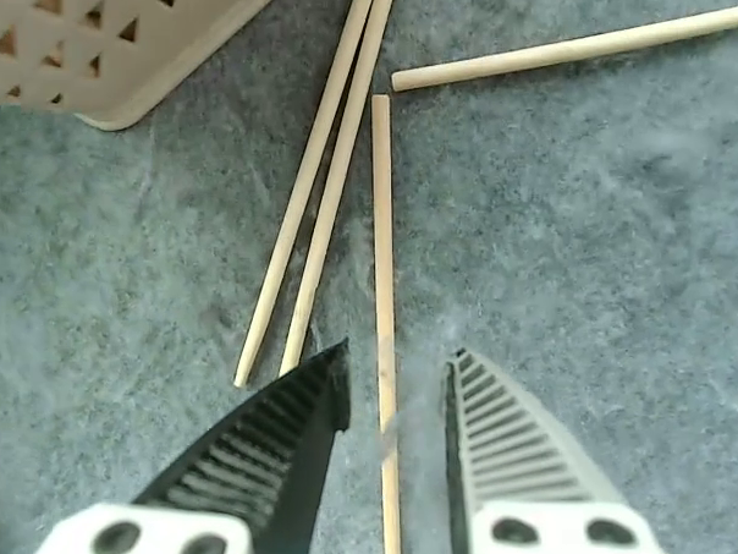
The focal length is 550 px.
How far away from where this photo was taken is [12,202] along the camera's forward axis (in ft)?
0.679

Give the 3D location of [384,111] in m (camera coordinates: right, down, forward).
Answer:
(0.005, -0.052, 0.175)

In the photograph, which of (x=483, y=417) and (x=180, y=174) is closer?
(x=483, y=417)

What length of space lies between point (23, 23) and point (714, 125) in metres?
0.183

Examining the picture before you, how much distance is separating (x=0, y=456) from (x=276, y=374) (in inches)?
5.01

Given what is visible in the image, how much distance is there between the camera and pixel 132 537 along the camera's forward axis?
7.4 centimetres

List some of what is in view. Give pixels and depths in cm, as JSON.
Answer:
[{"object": "grey bench", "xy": [611, 299], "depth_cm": 17.2}, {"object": "basket", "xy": [109, 43], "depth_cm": 15.2}, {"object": "lone chopstick", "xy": [380, 251], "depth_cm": 18.0}]

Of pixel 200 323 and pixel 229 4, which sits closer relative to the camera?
pixel 229 4

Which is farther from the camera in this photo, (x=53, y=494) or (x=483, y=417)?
(x=53, y=494)

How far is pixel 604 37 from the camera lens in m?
0.159

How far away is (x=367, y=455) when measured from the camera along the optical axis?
19.5 centimetres

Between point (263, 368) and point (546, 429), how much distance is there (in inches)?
4.78

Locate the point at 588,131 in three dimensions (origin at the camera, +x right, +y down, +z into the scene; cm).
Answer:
(6.6, -4.4, 16.7)

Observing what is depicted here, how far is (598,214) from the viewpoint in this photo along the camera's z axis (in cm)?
16.9

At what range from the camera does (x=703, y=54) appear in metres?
0.159

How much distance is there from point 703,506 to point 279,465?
154 mm

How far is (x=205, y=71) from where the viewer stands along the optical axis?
0.611 feet

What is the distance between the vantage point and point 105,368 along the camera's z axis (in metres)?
0.210
